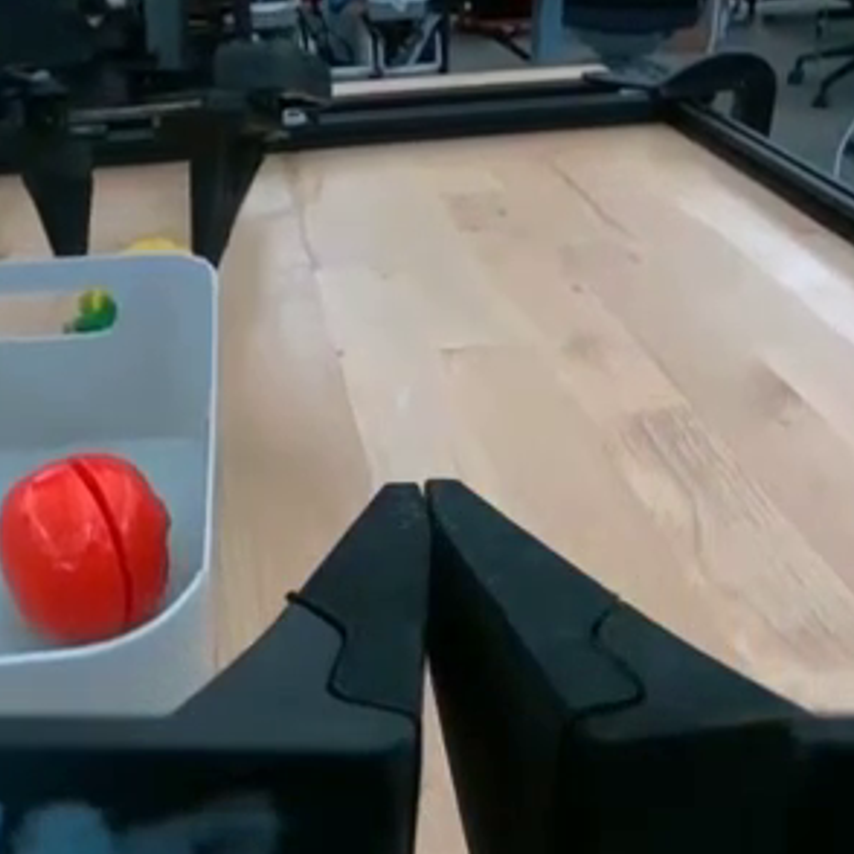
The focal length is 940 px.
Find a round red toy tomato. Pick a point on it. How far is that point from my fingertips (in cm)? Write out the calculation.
Where the fingertips would meet: pixel (418, 522), depth ≈ 10.9 cm
Round red toy tomato: pixel (79, 512), depth ≈ 26.7 cm
Forward = object depth - fingertip depth = 26.7 - 10.9 = 15.8 cm
Right of the fingertips ≈ -8.1 cm
Down from the fingertips ≈ 2.4 cm
Straight-line distance = √(forward² + right² + down²) = √(15.8² + (-8.1)² + 2.4²) = 17.9 cm
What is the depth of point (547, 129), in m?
0.72
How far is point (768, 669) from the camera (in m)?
0.27
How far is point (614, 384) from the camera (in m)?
0.41
